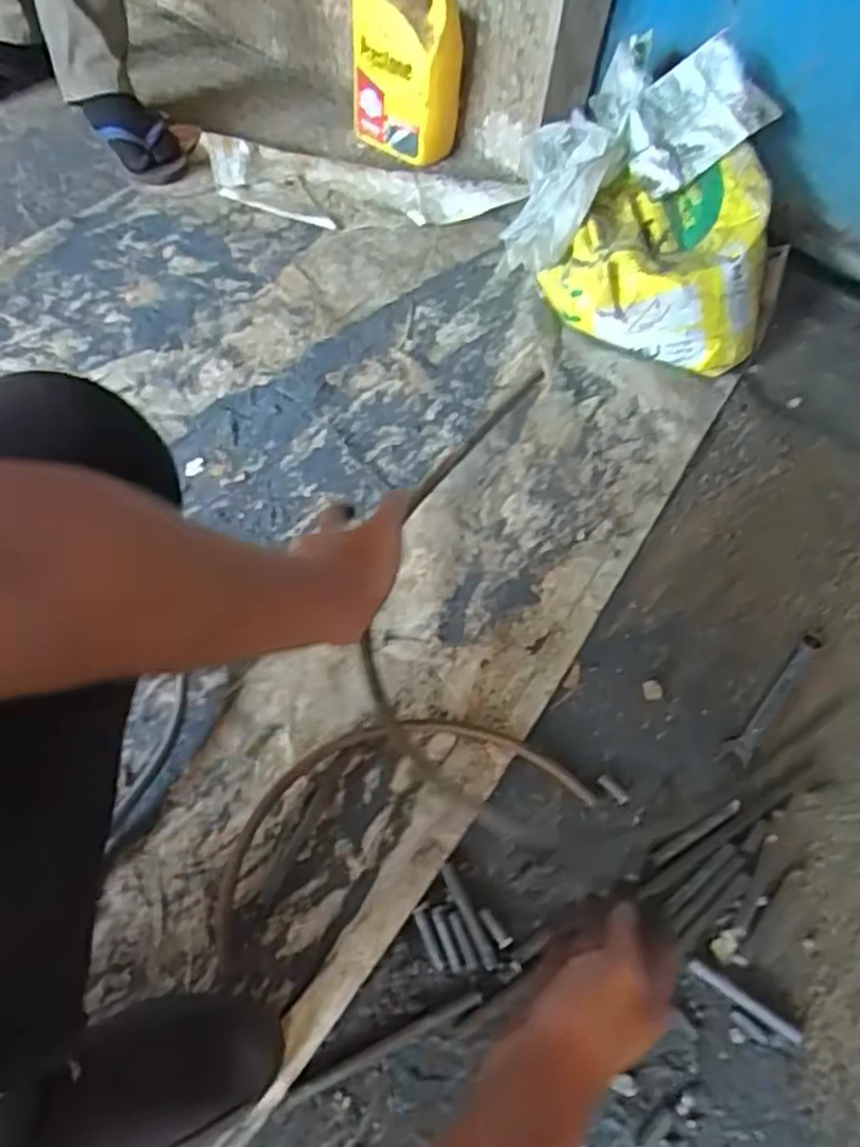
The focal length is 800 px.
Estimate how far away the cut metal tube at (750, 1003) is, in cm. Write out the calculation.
Edge pixels: (688, 962), (801, 1042)
Real size parallel to the image plane ≈ 10.9 cm
Size in the image = √((801 - 688)² + (1042 - 962)²) = 138 px
Depth = focal length × real size / size in the image = 800 × 10.9 / 138 = 63.2 cm
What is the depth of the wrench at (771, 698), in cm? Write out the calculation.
Edge pixels: (814, 636), (733, 757)
Real size parallel to the image plane ≈ 14.6 cm
Size in the image = √((814 - 733)² + (757 - 636)²) = 146 px
Depth = focal length × real size / size in the image = 800 × 14.6 / 146 = 80.0 cm
